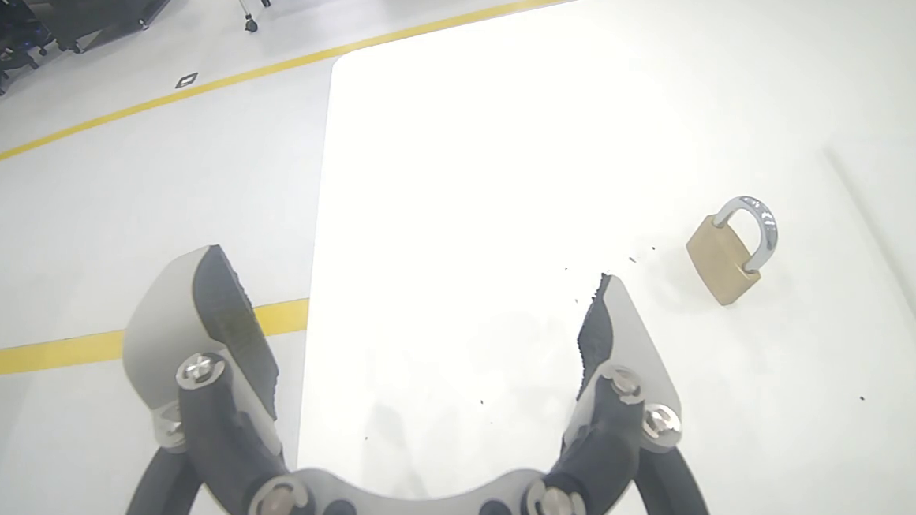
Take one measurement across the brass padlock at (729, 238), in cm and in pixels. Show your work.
True span ~ 4.5 cm
Edges: (710, 215), (760, 275)
Span in pixels = sqrt((760 - 710)**2 + (275 - 215)**2) = 78 px
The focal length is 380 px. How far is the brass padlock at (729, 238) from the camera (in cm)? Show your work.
Depth = focal length * true span / span in pixels = 380 * 4.5 / 78 = 21.9 cm
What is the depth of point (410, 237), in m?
0.286
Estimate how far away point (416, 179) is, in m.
0.317
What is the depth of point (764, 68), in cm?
31.4
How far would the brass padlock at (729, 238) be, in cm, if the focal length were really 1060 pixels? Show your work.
Depth = focal length * true span / span in pixels = 1060 * 4.5 / 78 = 61.2 cm
